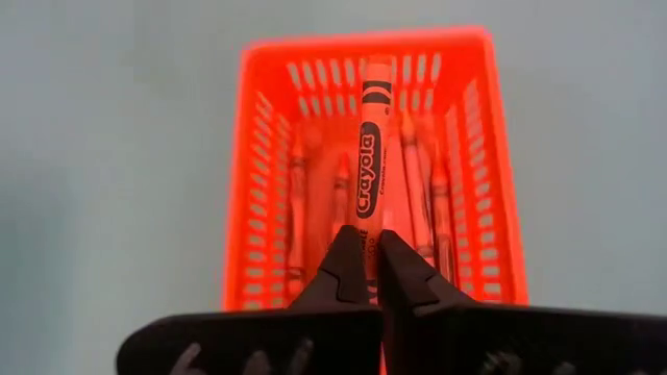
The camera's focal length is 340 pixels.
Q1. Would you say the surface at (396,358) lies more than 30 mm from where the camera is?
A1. Yep

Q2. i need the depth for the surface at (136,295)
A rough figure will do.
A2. 21 cm

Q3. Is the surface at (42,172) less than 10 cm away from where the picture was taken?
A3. Nope

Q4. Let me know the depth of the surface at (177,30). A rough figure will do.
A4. 25 cm

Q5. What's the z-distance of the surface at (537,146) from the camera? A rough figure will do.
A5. 20 cm

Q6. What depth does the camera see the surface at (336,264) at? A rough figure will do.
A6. 8 cm

